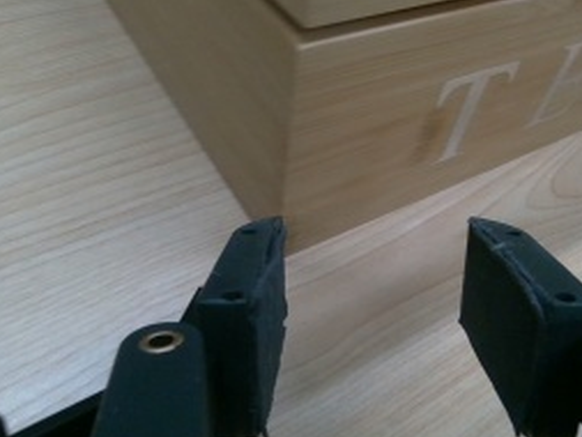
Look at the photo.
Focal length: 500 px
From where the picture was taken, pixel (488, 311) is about 8.6 cm away.
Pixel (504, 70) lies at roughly 14.4 cm from the camera.
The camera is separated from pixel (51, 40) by 21.8 cm.
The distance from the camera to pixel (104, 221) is 16.1 cm.
